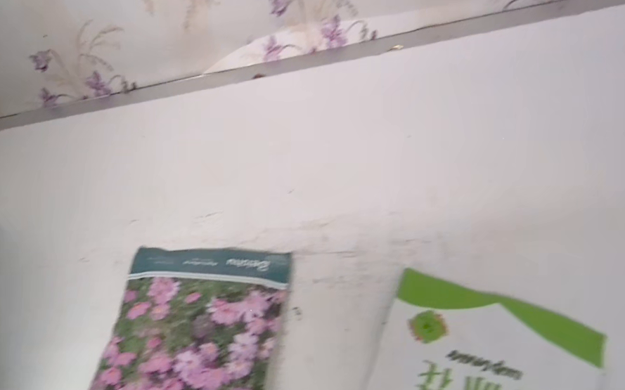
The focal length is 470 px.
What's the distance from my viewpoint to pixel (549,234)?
Close to 30.5 centimeters.

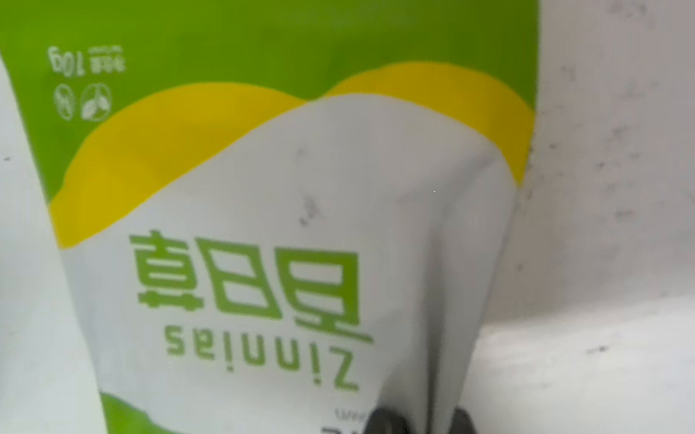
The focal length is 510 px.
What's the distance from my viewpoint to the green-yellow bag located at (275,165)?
Close to 10.0 centimeters.

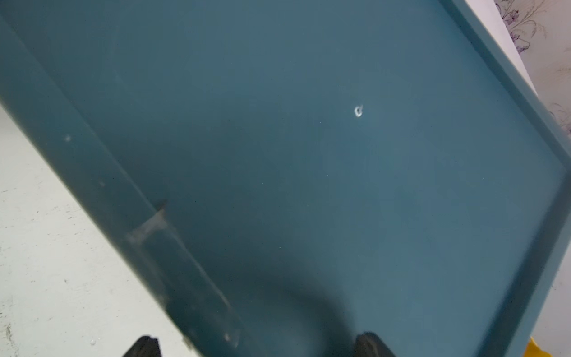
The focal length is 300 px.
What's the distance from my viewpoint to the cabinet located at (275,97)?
Close to 11.5 centimeters.

